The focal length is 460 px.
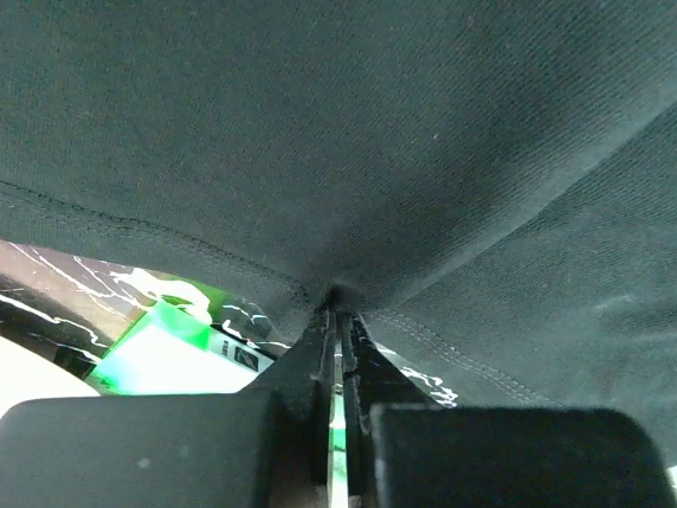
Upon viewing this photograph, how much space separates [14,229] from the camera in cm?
16.1

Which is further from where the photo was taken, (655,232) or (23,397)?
(23,397)

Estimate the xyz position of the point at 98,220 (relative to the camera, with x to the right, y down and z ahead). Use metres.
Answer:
(-0.078, -0.011, 0.150)

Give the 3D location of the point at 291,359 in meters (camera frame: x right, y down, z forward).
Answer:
(-0.010, 0.023, 0.100)

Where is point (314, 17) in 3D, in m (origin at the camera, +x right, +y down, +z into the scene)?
(-0.004, -0.042, 0.082)

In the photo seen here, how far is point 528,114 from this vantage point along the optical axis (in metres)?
0.083

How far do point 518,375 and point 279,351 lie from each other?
9.4cm

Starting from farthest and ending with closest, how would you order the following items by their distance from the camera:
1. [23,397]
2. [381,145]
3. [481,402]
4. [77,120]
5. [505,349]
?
1. [23,397]
2. [481,402]
3. [505,349]
4. [77,120]
5. [381,145]

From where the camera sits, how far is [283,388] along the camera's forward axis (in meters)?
0.082

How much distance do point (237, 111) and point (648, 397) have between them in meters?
0.157

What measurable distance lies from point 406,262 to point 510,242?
0.027 metres

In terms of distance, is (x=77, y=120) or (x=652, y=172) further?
(x=77, y=120)

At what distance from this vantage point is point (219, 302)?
0.175 metres

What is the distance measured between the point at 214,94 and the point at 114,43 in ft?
0.074

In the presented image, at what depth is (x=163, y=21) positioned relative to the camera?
0.090 meters

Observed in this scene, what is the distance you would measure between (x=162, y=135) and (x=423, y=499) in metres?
0.109

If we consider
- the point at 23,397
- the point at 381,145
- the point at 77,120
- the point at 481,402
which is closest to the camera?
the point at 381,145

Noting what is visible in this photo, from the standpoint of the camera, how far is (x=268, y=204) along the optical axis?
12.4cm

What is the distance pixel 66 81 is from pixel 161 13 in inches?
1.46

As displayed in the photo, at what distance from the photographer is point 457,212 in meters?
0.105

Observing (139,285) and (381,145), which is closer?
(381,145)

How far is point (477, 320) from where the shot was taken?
5.45 inches

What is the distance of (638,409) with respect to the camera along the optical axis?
0.156 meters
